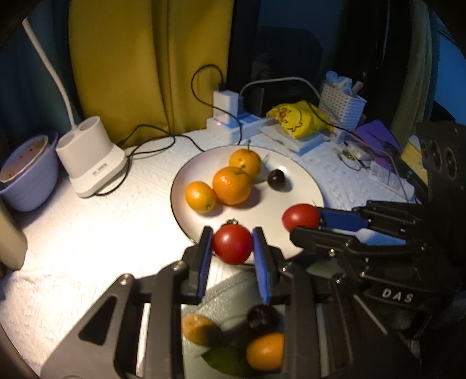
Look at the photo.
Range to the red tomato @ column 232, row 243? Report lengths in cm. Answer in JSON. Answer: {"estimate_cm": 10.3}
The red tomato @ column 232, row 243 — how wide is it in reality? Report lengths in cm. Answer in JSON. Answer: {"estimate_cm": 2.6}
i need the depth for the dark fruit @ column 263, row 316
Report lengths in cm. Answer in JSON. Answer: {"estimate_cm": 10.7}
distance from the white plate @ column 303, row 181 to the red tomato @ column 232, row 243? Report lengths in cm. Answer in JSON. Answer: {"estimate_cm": 16.4}
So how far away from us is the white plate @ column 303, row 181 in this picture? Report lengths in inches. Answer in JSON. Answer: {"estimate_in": 9.0}
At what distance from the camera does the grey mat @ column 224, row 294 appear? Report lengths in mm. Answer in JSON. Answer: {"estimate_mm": 139}
